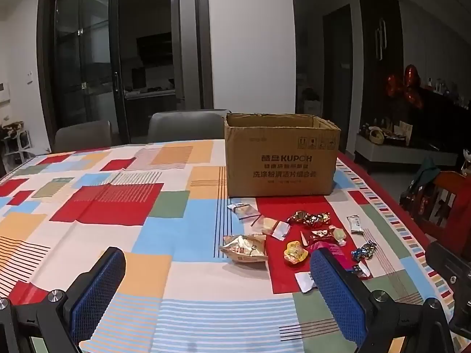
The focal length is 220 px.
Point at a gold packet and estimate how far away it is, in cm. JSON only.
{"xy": [247, 249], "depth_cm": 29.0}
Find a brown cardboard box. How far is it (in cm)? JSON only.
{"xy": [275, 154], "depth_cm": 41.7}
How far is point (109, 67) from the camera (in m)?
1.482
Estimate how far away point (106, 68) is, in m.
1.486
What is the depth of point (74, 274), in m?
0.282
